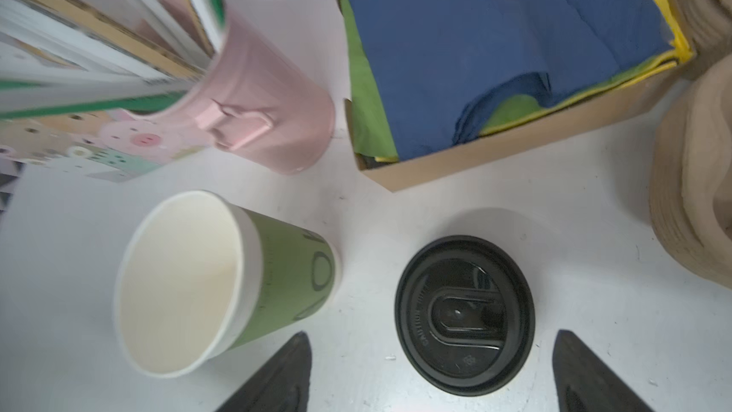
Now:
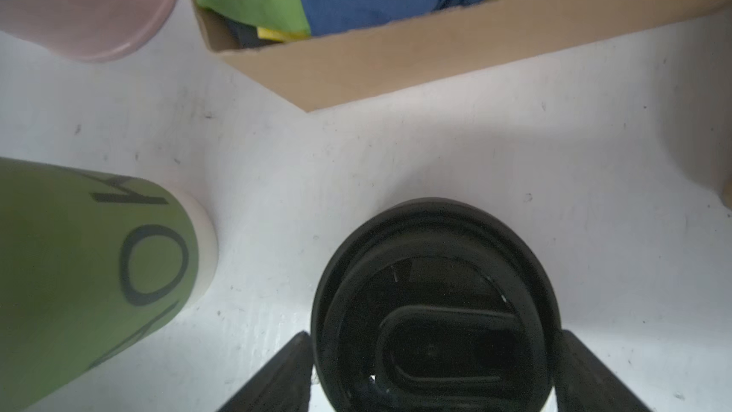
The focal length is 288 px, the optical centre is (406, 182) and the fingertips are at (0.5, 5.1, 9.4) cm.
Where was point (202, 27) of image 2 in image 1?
[356, 162]
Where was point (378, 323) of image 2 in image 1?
[429, 297]
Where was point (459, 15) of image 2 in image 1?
[464, 147]
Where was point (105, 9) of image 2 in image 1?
[302, 150]
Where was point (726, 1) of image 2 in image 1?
[637, 111]
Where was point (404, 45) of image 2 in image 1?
[439, 157]
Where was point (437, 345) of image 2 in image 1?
[459, 309]
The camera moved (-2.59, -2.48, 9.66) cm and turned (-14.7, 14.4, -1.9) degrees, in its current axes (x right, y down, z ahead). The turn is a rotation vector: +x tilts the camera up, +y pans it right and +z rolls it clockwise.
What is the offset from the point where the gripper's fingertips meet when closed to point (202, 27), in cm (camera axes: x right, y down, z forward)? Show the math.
Same point in image 1: (356, 162)
Lens distortion: small
With the camera's turn undone = (356, 162) rotated by (14.7, -14.4, 1.9) degrees = (273, 76)
Disparity in x = 273 - 202 = 71 px
Pixels from centre = 273 - 406 = -133 px
Depth = (focal length · move right - pixels from centre · move ahead) / disparity = (288 · (-2.59) - (-133) · 9.66) / 71 = (-745.92 - (-1284.78)) / 71 = 538.86 / 71 = 7.6 cm
Right of the camera ≈ -5.5 cm
Down from the camera ≈ -3.8 cm
Offset = (right, down, depth) - fingertips = (-5.5, -3.8, 7.6) - (0.5, 5.1, 9.4) = (-6.0, -8.9, -1.8) cm
Between the fingers? no
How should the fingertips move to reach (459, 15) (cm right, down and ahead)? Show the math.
Same point in image 1: (464, 147)
Lens distortion: small
With the camera's turn undone = (464, 147) rotated by (14.7, -14.4, 1.9) degrees = (394, 70)
Disparity in x = 394 - 459 = -65 px
Pixels from centre = 394 - 406 = -12 px
Depth = (focal length · move right - pixels from centre · move ahead) / disparity = (288 · (-2.59) - (-12) · 9.66) / (-65) = (-745.92 - (-115.92)) / (-65) = -630 / (-65) = 9.7 cm
Right of the camera ≈ 1.8 cm
Down from the camera ≈ -5.3 cm
Offset = (right, down, depth) - fingertips = (1.8, -5.3, 9.7) - (0.5, 5.1, 9.4) = (1.3, -10.4, 0.3) cm
Between the fingers? no
